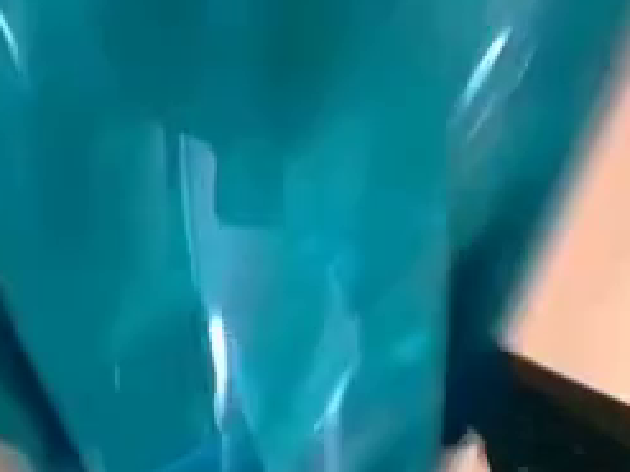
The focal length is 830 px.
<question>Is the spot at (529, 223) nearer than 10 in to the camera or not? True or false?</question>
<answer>True</answer>
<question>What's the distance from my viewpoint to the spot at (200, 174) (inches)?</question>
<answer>5.7</answer>
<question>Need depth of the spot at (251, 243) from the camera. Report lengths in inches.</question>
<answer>5.8</answer>
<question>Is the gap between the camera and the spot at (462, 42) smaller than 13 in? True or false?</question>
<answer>True</answer>
